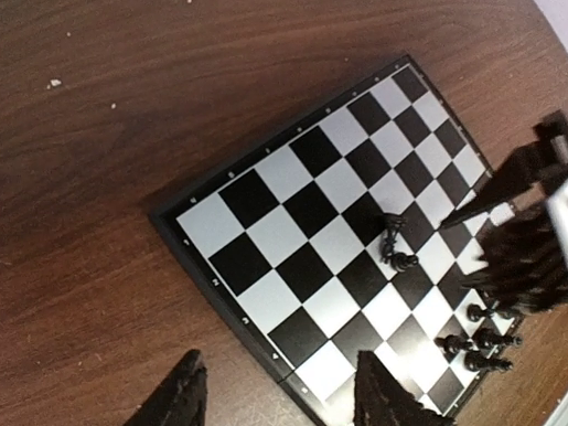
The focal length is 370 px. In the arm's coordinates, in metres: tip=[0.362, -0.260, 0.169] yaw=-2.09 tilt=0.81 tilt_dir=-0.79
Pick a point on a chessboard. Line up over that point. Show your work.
Chessboard: pixel (276, 234)
Spot straight below the gripper: (218, 329)
Offset right in the image ≈ 0.034 m
Offset up in the image ≈ 0.067 m
Image right, in the arm's axes = (cos(yaw), sin(yaw)) = (cos(-2.09), sin(-2.09)) = (-0.496, -0.868)
Image up, in the arm's axes = (-sin(yaw), cos(yaw)) = (0.868, -0.496)
Move = offset right · image right + offset up · image up = 0.034 · (-0.496, -0.868) + 0.067 · (0.868, -0.496) = (0.041, -0.063) m
Goal = tip + move = (0.362, -0.260) + (0.041, -0.063) = (0.403, -0.323) m
Length of the move = √(0.041² + (-0.063)²) = 0.075 m
Lined up before the move (within 0.02 m)? 0.075 ≥ 0.02, so no
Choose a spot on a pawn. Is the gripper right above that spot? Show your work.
Pawn: pixel (402, 262)
Spot straight below the gripper: (218, 329)
Offset right in the image ≈ 0.128 m
Offset up in the image ≈ 0.048 m
Image right, in the arm's axes = (cos(yaw), sin(yaw)) = (cos(-2.09), sin(-2.09)) = (-0.496, -0.868)
Image up, in the arm's axes = (-sin(yaw), cos(yaw)) = (0.868, -0.496)
Move = offset right · image right + offset up · image up = 0.128 · (-0.496, -0.868) + 0.048 · (0.868, -0.496) = (-0.022, -0.135) m
Goal = tip + move = (0.362, -0.260) + (-0.022, -0.135) = (0.340, -0.395) m
Length of the move = √((-0.022)² + (-0.135)²) = 0.137 m
Lined up (within 0.02 m)? 0.137 ≥ 0.02, so no
